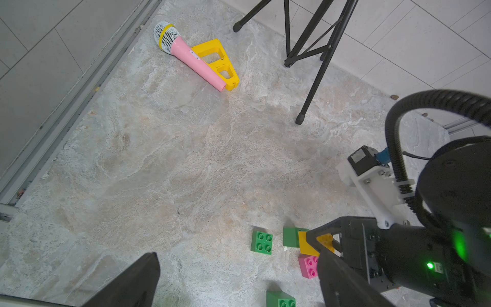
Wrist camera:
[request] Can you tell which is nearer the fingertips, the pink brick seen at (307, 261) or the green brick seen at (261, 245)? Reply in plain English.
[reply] My pick is the green brick.
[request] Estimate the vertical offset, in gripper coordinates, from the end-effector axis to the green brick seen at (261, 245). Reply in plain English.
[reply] It's 16.5 cm down.
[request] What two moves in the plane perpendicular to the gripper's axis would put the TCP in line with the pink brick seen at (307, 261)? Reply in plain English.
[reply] It's 12.6 cm right and 20.2 cm down in the gripper's frame.
